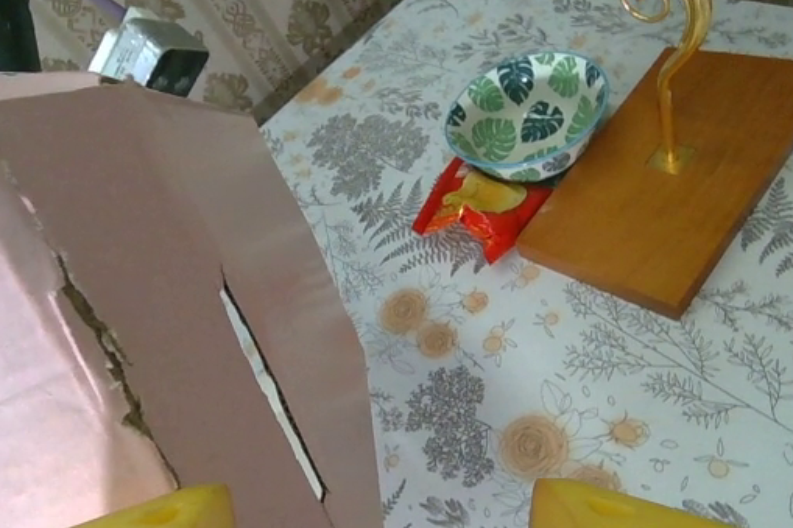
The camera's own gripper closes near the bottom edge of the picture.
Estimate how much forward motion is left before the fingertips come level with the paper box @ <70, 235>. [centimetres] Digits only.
2.5
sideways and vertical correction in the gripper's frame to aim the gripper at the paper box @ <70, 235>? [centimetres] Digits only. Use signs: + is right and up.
(-5.2, 3.5)
